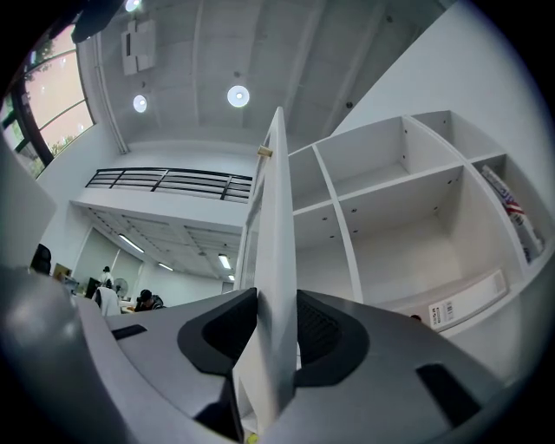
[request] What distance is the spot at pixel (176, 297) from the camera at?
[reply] The spot at pixel (176, 297) sits about 4665 millimetres away.
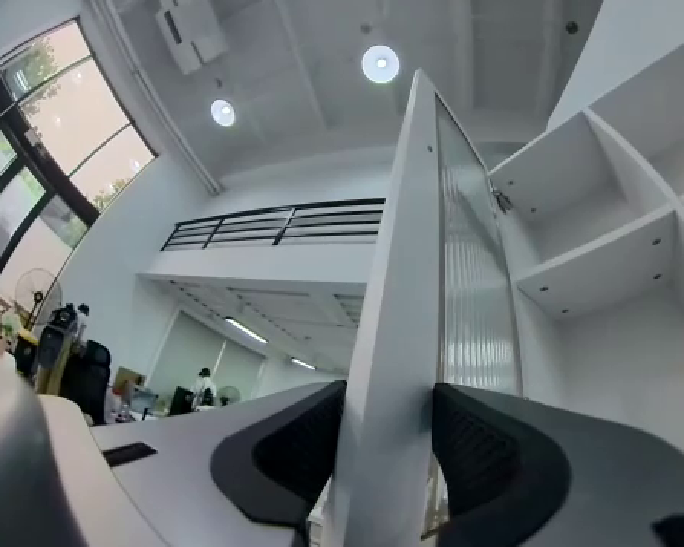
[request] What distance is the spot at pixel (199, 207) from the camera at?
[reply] The spot at pixel (199, 207) sits about 4805 millimetres away.
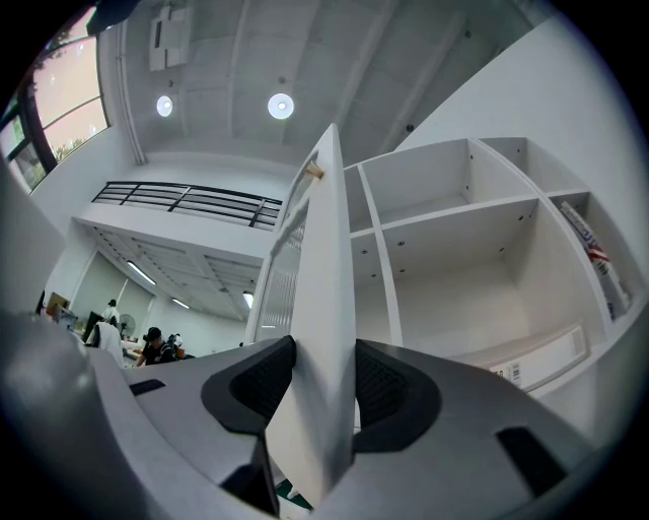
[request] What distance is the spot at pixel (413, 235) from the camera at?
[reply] The spot at pixel (413, 235) sits about 284 millimetres away.
